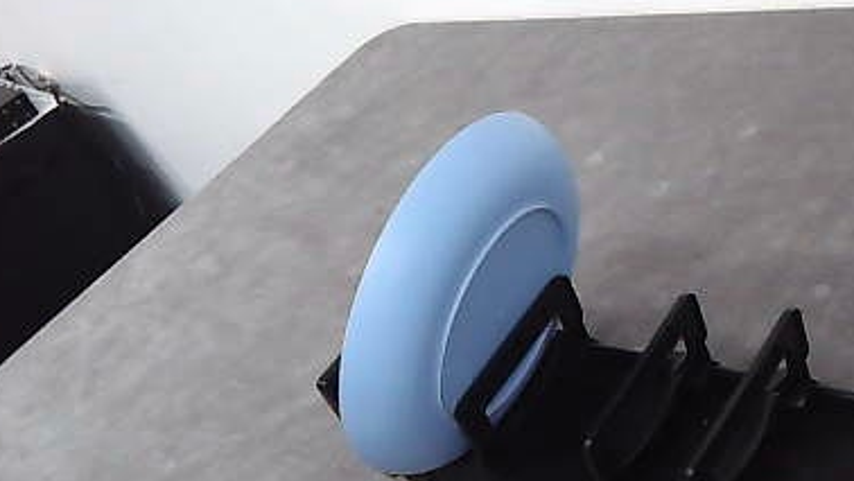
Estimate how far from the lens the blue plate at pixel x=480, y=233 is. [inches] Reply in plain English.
Seen from the camera, the blue plate at pixel x=480, y=233 lies at a depth of 18.4 inches.
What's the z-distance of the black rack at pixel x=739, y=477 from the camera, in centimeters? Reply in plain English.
Relative to the camera, the black rack at pixel x=739, y=477 sits at a depth of 47.8 centimeters.
